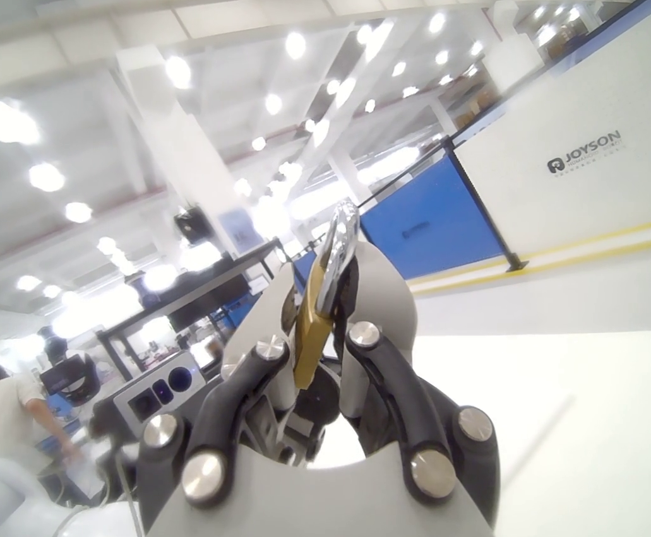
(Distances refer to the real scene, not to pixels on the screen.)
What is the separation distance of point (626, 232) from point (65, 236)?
571.4cm

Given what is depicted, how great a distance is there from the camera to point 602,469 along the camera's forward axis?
26.1 cm

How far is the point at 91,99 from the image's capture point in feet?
8.198

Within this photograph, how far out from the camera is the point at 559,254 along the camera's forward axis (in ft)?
6.801

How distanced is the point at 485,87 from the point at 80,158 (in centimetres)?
606.5

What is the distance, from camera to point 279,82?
3.541m

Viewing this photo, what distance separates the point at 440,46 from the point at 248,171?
3.536m

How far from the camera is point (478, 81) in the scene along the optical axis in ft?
17.047

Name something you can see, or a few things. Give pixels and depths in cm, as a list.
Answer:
- brass lock (310,327): 10.9 cm

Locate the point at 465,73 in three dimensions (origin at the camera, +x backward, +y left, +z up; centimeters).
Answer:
(-524.0, -245.2, 344.5)

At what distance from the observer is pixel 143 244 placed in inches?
199.59

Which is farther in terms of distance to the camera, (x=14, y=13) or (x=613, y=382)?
(x=14, y=13)

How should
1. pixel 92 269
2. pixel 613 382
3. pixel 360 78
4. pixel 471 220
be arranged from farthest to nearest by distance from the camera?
pixel 92 269 → pixel 360 78 → pixel 471 220 → pixel 613 382

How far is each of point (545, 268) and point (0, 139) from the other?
4269mm

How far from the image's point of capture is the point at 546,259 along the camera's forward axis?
7.019 ft

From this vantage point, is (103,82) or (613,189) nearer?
(613,189)

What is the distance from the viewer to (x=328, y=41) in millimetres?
3314

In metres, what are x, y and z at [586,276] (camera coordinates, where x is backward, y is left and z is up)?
(-1.675, -1.496, -0.045)
